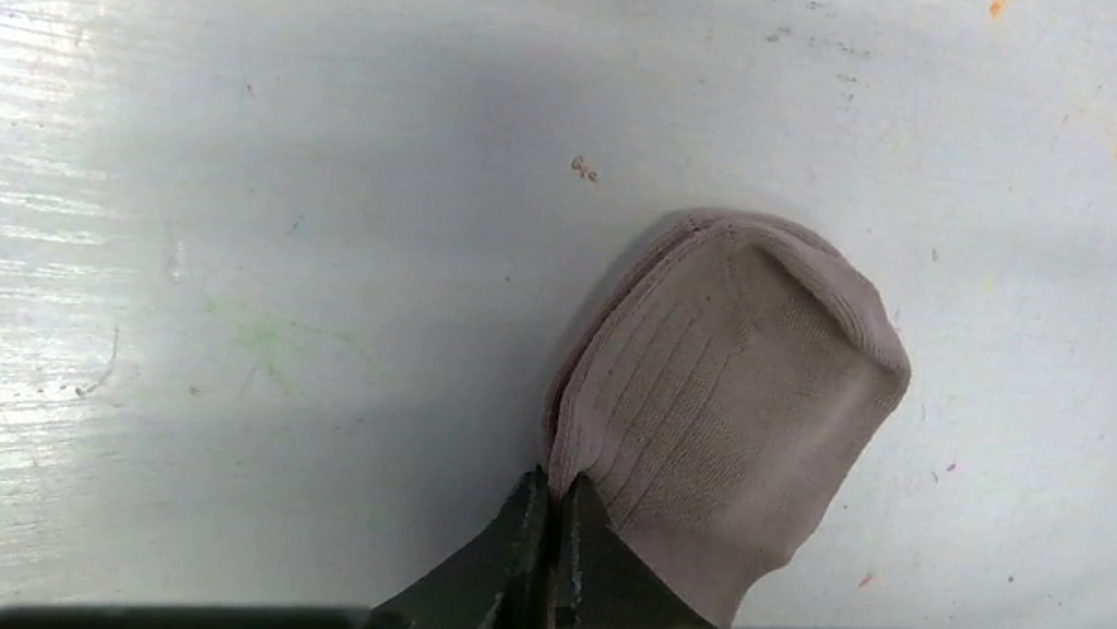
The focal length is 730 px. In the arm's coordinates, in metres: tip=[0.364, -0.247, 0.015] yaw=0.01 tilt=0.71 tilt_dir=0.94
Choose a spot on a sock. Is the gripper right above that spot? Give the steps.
Sock: at (736, 370)
Where the gripper would land: (549, 479)
Offset right in the image ≈ 0.041 m
Offset up in the image ≈ 0.022 m
Image right, in the arm's axes = (cos(yaw), sin(yaw)) = (cos(0.01), sin(0.01)) = (1.000, 0.010)
Image up, in the arm's axes = (-sin(yaw), cos(yaw)) = (-0.010, 1.000)
Move = offset right × image right + offset up × image up = 0.041 × (1.000, 0.010) + 0.022 × (-0.010, 1.000) = (0.041, 0.022) m
New position = tip + move = (0.364, -0.247) + (0.041, 0.022) = (0.405, -0.225) m
Distance to move = √(0.041² + 0.022²) = 0.047 m
Lined up (within 0.02 m)? 0.047 ≥ 0.02, so no
